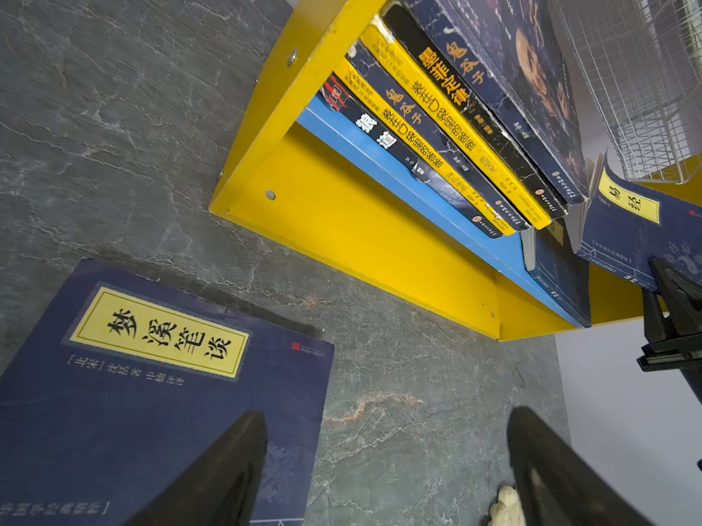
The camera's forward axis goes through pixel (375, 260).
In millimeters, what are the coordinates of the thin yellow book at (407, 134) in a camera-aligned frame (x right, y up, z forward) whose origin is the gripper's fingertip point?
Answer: (18, 129, 103)
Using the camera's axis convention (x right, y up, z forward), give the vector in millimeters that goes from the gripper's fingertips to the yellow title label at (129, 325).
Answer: (-152, 13, 85)
